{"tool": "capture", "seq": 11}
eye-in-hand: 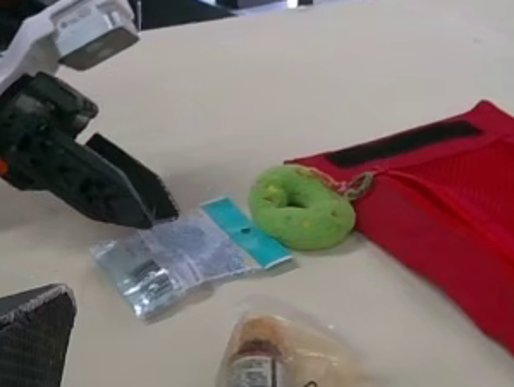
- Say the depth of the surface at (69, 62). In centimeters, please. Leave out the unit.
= 35.3
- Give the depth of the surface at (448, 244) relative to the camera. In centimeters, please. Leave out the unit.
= 35.7
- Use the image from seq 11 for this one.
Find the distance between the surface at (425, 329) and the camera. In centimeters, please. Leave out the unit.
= 31.8
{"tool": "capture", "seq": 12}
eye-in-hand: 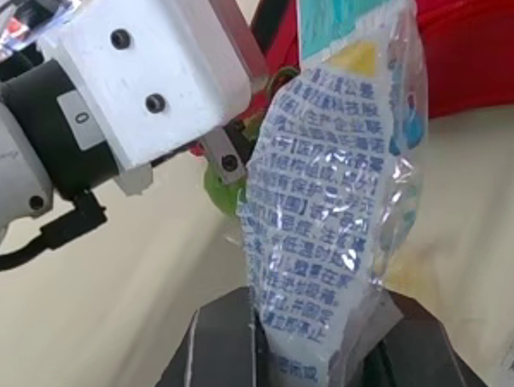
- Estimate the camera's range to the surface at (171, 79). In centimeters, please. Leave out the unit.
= 19.7
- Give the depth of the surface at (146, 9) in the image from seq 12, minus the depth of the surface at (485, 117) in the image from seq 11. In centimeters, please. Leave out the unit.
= -30.9
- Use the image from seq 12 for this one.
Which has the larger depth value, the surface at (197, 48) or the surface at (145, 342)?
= surface at (145, 342)
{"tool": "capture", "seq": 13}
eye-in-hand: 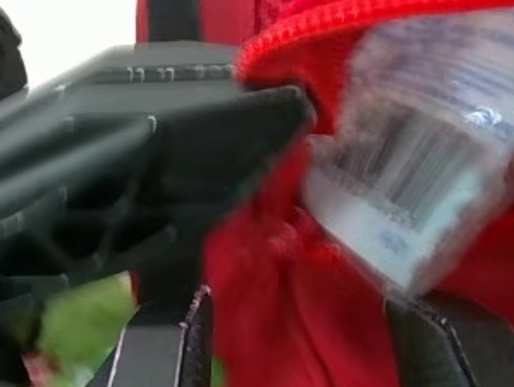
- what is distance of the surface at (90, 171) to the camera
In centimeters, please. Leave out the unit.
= 8.8
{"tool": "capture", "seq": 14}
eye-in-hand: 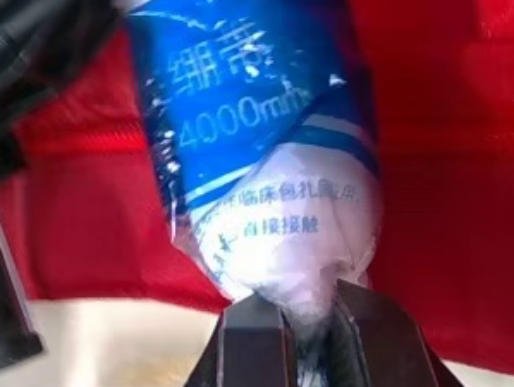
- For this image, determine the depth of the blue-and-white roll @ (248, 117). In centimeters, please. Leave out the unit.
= 9.5
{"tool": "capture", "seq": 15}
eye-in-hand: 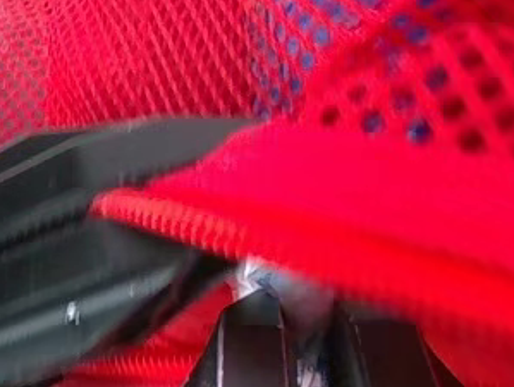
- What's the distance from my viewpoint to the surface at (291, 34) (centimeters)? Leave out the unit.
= 12.2
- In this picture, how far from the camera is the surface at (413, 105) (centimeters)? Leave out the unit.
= 9.4
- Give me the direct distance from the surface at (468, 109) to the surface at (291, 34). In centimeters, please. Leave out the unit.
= 4.1
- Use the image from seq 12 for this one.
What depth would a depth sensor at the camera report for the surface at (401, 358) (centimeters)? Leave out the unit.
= 6.6
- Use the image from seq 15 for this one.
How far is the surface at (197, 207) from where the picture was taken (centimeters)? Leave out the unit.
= 7.8
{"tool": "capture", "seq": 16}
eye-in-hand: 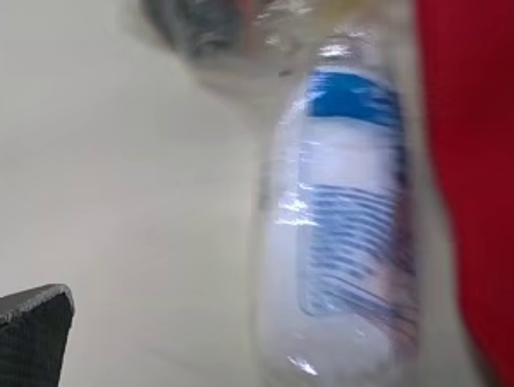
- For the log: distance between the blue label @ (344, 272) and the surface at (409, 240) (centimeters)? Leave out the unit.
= 2.1
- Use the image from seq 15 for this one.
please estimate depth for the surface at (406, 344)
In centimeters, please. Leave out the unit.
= 7.2
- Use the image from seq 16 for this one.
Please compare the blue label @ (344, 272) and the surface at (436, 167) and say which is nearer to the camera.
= blue label @ (344, 272)
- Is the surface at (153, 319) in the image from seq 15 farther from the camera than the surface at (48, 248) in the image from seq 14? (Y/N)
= N
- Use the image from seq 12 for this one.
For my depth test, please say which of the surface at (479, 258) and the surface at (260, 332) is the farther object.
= surface at (479, 258)
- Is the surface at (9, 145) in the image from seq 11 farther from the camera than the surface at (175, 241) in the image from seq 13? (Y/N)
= Y
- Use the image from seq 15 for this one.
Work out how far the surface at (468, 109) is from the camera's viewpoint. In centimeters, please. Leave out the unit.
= 9.1
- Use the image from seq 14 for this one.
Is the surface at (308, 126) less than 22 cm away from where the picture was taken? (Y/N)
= Y
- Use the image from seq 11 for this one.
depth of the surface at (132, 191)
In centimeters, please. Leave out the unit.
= 35.9
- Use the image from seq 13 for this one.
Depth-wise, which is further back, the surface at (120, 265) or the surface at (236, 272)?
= surface at (236, 272)
